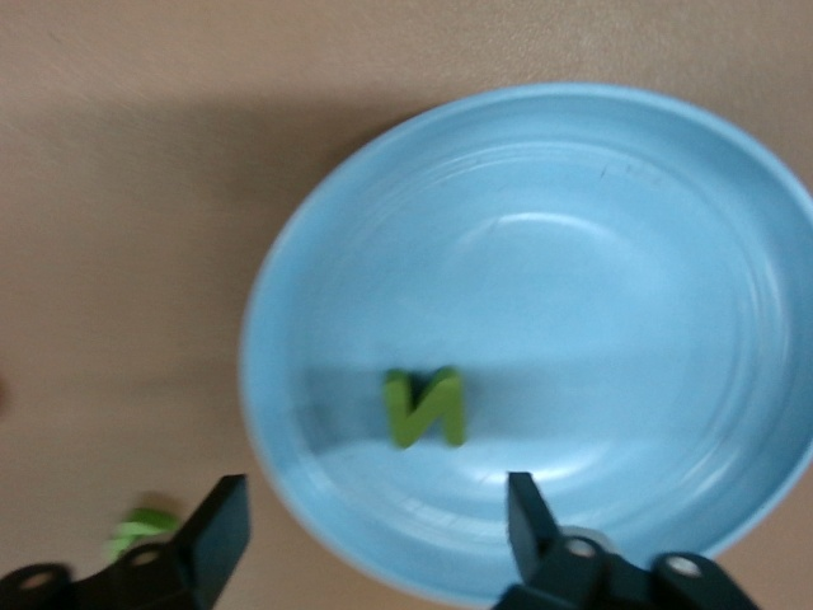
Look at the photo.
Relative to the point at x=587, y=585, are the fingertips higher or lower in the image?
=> higher
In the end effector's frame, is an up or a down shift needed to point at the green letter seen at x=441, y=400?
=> up
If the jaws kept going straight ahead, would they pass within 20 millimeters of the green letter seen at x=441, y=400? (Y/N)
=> N
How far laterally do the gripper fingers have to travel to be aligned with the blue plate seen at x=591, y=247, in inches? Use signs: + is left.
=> -2.9
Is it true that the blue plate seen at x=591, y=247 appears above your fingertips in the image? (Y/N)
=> Y
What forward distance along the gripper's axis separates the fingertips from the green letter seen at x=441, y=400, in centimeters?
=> 2.1
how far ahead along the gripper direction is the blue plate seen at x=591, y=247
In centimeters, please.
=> 1.2
